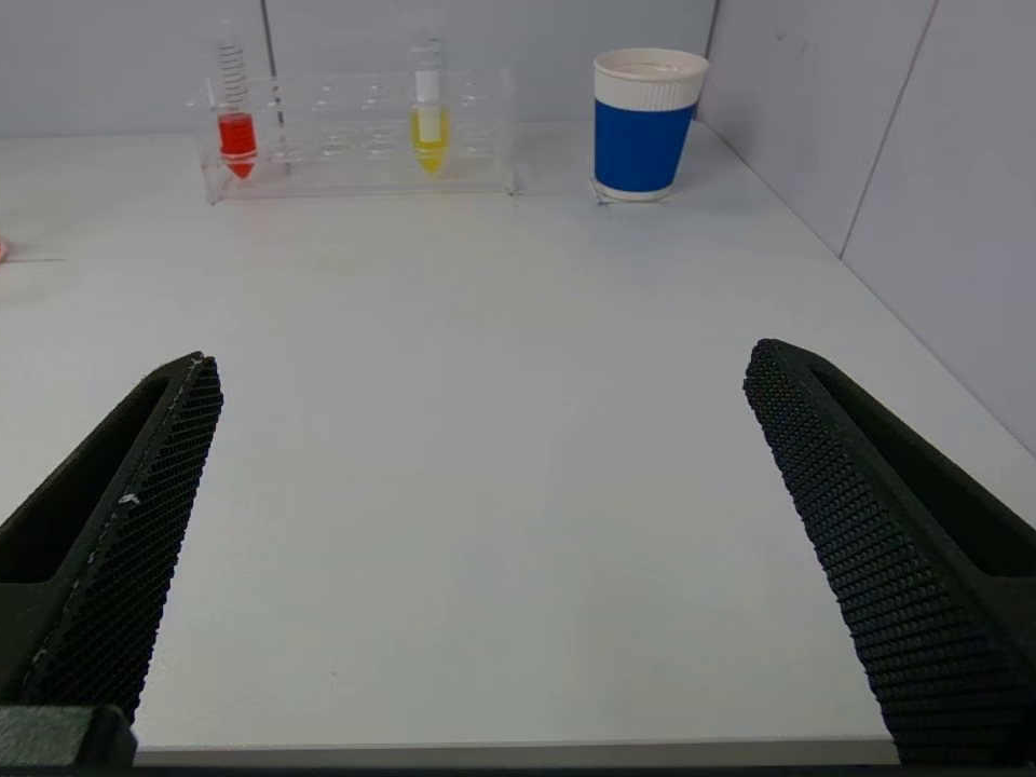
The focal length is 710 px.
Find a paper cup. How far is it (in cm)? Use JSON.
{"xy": [646, 84], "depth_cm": 45.9}
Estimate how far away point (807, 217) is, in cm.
48.1
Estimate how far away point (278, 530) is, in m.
0.284
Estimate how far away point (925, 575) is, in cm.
7.9
